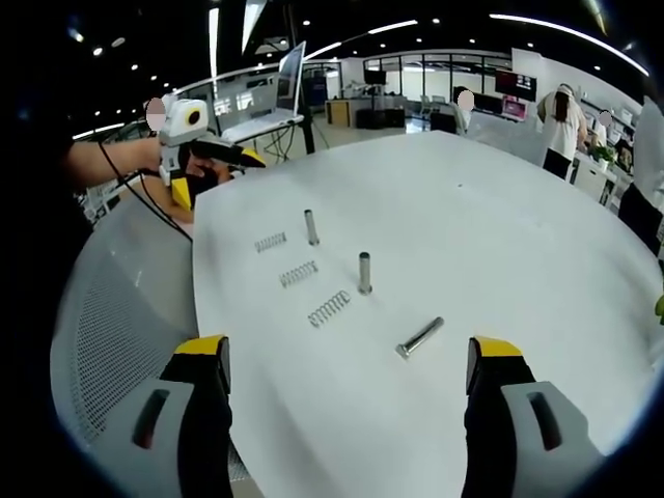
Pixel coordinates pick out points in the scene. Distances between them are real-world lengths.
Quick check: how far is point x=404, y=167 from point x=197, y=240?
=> Looks like 54.9 centimeters.
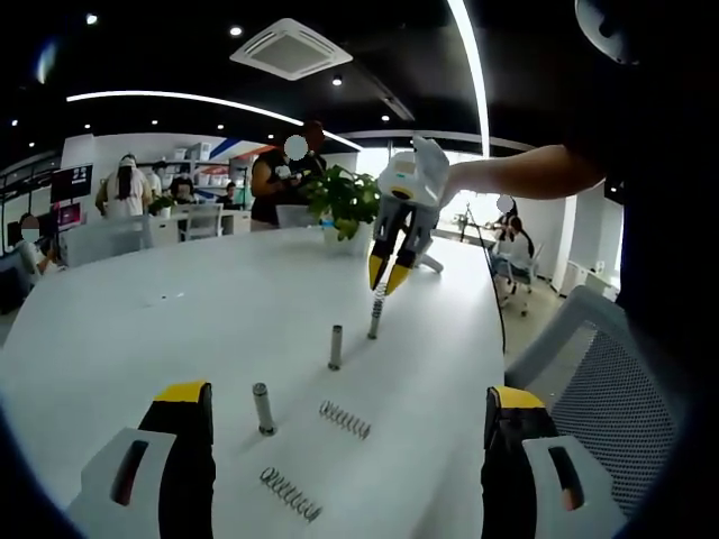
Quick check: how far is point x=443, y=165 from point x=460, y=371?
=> Looks like 26.0 centimeters.
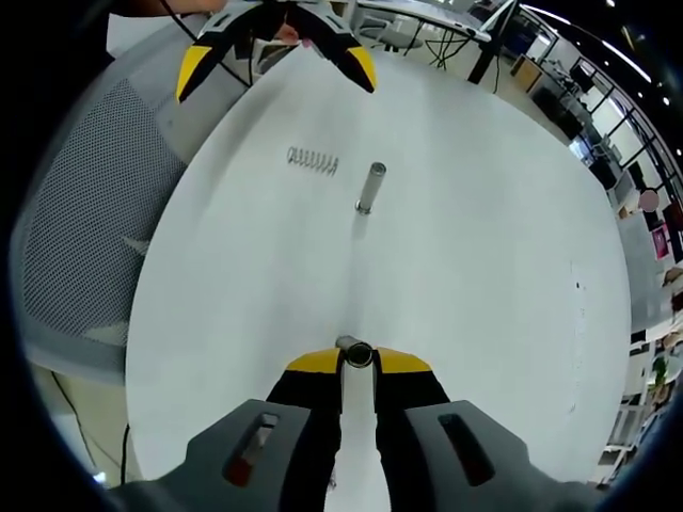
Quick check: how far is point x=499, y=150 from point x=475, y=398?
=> Looks like 36.1 centimeters.
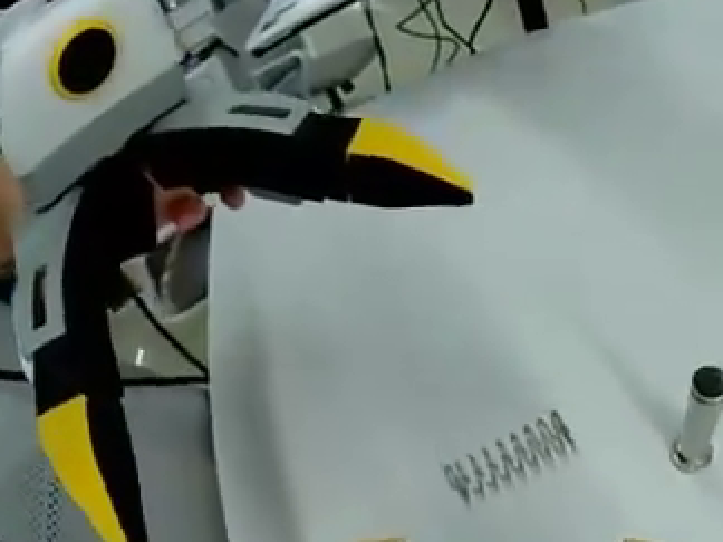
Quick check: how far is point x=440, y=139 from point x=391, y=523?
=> Looks like 29.4 centimeters.
